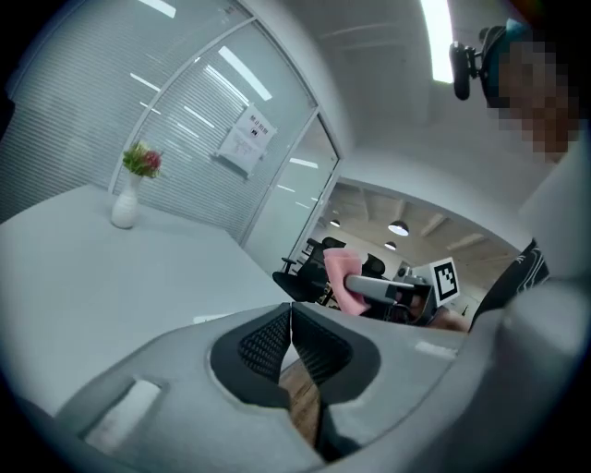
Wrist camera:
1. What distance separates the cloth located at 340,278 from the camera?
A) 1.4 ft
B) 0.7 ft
B)
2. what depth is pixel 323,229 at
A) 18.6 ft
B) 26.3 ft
A)
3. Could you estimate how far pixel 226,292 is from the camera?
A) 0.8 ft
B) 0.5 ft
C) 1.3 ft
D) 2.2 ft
C)
